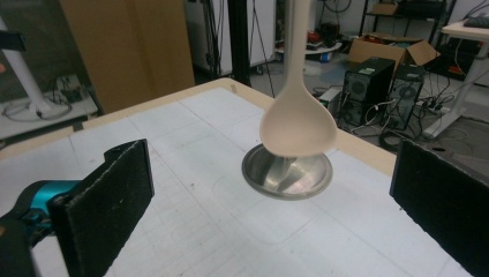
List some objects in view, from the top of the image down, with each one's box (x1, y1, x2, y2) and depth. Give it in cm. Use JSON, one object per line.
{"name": "beige ladle", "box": [261, 0, 337, 157], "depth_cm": 26.4}
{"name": "brown cardboard panel", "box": [60, 0, 195, 113], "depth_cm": 173.0}
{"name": "black metal shelf", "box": [359, 0, 457, 44], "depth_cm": 234.3}
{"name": "white desk", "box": [423, 22, 489, 138], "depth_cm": 115.5}
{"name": "brown cardboard panel", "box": [367, 32, 422, 43], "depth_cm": 257.8}
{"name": "cardboard box", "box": [348, 33, 439, 68], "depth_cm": 215.2}
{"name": "brown cardboard panel", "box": [348, 38, 405, 67], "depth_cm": 243.8}
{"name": "brown cardboard panel", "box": [407, 40, 439, 66], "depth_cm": 216.7}
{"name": "white desk", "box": [276, 43, 343, 54], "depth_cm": 280.5}
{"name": "black computer tower", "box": [341, 57, 396, 126], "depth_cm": 151.9}
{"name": "black computer tower", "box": [383, 63, 426, 129], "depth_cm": 145.6}
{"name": "white desk", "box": [0, 80, 468, 277], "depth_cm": 34.0}
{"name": "round metal stand", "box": [242, 144, 332, 200], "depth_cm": 39.3}

